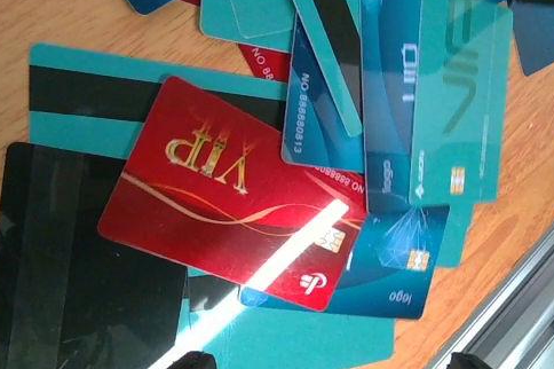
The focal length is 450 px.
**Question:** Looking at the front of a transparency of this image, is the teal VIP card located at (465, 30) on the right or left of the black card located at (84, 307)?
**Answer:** Right

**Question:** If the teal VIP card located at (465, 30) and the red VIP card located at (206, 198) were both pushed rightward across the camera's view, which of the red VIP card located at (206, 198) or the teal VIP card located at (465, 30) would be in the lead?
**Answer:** The teal VIP card

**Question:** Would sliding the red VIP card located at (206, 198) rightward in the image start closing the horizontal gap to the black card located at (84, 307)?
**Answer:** No

